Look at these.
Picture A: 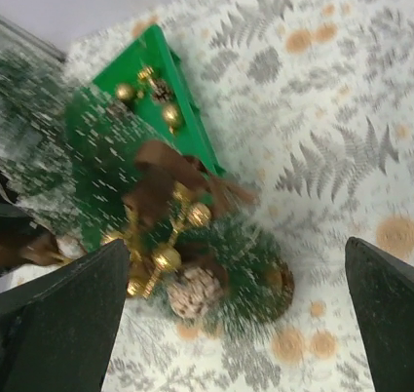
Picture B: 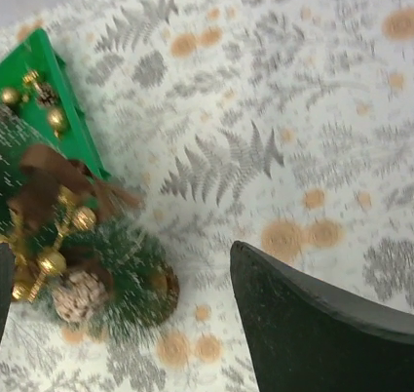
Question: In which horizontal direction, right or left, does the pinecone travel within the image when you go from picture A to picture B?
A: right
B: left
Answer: B

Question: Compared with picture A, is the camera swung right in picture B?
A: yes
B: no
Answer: A

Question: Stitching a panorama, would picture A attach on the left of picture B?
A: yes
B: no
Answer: A

